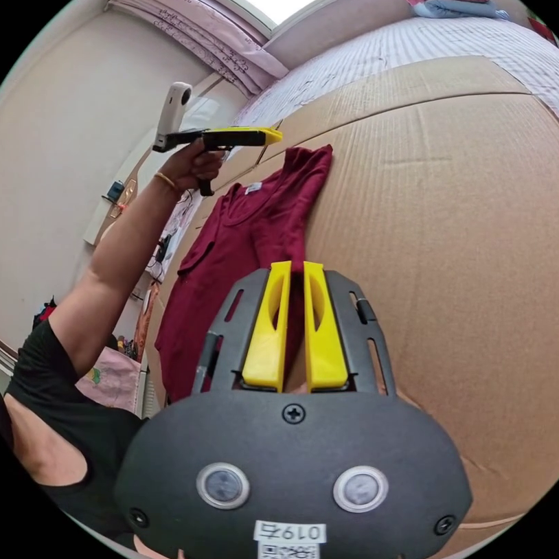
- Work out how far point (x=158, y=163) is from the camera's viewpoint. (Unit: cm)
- It's roughly 209.7 cm from the lens.
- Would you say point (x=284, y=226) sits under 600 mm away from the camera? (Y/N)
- Y
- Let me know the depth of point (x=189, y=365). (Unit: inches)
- Looks like 23.2 in.
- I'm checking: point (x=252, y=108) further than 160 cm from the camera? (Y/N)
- Y
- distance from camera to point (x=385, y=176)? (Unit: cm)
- Around 30.9 cm.
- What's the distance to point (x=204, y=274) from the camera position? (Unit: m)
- Somewhere near 0.742 m.
